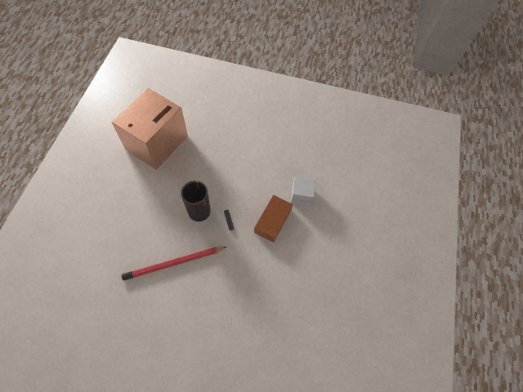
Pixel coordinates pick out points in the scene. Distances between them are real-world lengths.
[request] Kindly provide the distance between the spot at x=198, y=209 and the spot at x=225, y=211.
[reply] 5.3 centimetres
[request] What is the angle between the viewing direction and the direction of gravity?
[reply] 26°
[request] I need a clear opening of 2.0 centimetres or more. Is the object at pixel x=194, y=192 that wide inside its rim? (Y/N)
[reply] Y
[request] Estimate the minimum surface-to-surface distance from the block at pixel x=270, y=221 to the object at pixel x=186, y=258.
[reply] 4.4 centimetres
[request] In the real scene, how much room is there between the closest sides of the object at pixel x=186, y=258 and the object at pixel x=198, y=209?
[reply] 4.4 centimetres
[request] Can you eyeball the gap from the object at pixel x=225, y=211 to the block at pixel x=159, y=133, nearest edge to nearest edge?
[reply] 12.5 centimetres
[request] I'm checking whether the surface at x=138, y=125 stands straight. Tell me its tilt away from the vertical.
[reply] 90°
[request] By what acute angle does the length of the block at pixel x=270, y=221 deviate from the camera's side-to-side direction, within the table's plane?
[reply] 62°
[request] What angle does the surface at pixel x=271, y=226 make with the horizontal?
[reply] 0°
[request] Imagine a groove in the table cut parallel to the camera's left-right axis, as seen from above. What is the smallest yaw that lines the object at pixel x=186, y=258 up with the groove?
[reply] 18°
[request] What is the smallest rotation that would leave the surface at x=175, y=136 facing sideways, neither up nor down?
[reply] 0°
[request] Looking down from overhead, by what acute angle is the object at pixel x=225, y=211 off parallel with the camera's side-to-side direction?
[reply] 72°
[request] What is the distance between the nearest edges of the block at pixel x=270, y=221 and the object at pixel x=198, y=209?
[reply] 6.9 centimetres
